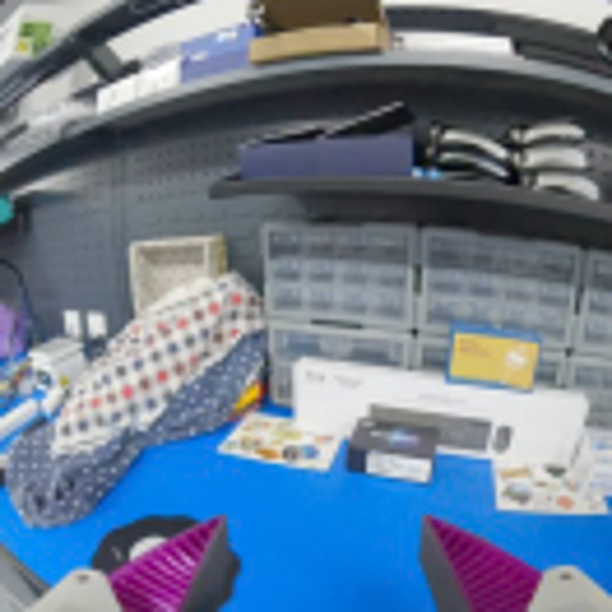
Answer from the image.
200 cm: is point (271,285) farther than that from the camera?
no
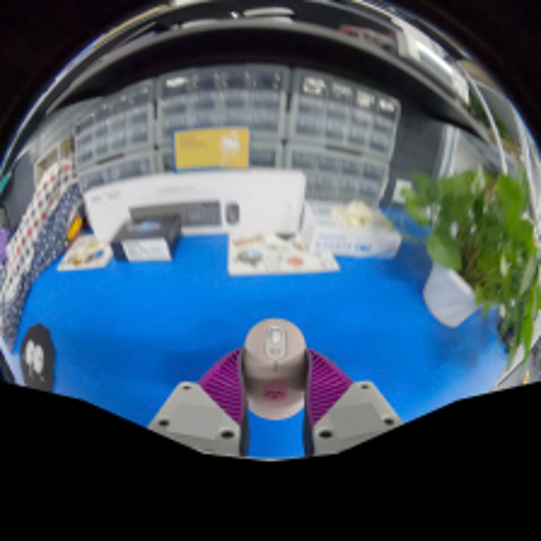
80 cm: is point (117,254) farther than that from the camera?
no
